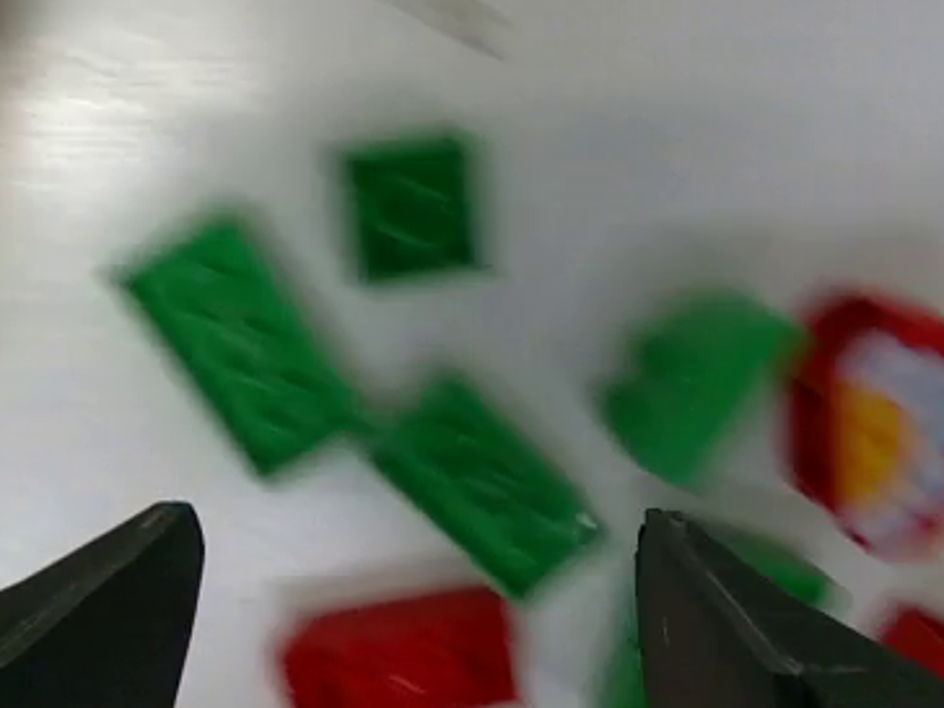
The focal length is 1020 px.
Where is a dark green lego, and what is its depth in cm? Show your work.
Pixel: (460, 462)
Edges: (445, 531), (528, 445)
Size in the image = √((528 - 445)² + (531 - 445)²) = 120 px
True size ≈ 3.1 cm
Distance from the camera = focal length × true size / size in the image = 1020 × 3.1 / 120 = 26.4 cm
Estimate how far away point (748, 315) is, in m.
0.240
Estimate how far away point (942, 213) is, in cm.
25.9
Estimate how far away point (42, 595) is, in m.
0.107
